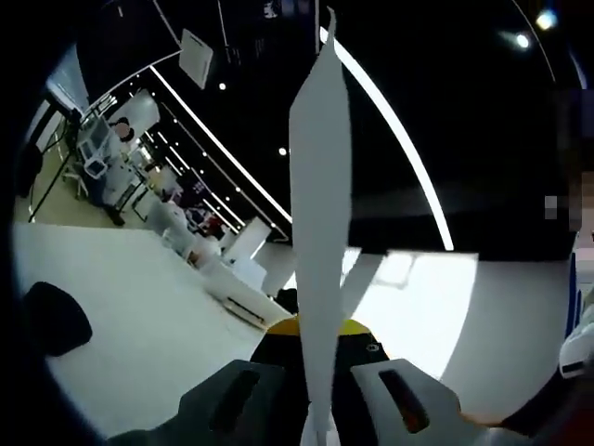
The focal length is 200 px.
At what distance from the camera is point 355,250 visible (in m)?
4.16

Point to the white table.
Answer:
[139,316]

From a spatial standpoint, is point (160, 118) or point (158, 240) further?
point (160, 118)

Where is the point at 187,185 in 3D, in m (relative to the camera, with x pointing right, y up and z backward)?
(-2.010, 0.620, -2.614)

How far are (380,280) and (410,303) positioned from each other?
78.3cm

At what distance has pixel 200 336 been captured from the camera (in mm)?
313

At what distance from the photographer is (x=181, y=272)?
2.142 ft

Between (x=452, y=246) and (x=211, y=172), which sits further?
(x=211, y=172)

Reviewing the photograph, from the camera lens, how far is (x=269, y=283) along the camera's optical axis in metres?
5.32

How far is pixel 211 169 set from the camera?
5413 mm

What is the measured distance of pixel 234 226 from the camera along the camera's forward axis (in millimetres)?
6106

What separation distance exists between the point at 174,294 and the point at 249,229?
18.505ft

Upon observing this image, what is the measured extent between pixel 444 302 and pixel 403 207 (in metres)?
1.53

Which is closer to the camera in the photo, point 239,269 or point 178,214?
point 239,269

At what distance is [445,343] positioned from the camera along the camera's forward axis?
163.6 cm

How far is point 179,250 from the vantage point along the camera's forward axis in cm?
93.4

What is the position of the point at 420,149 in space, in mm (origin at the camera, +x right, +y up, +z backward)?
(1204, 837, -1829)

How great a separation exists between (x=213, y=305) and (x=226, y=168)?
5198 millimetres
